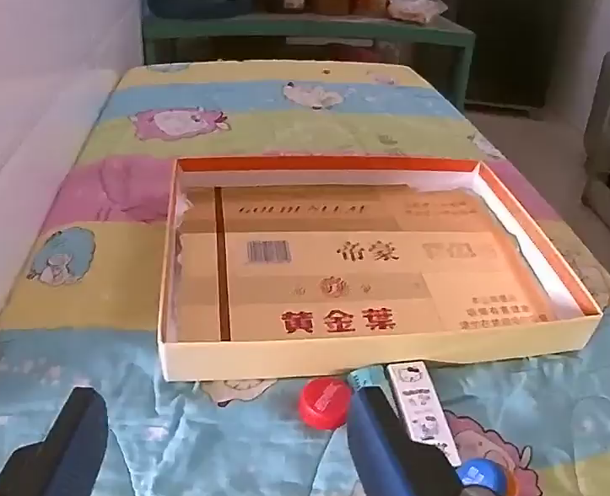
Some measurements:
Guess how far pixel (537,233) is from the lens.
about 16.0 inches
Guess how far pixel (143,477) is from the lens.
about 9.3 inches
Guess how far pixel (207,280) is from the lens.
about 14.2 inches
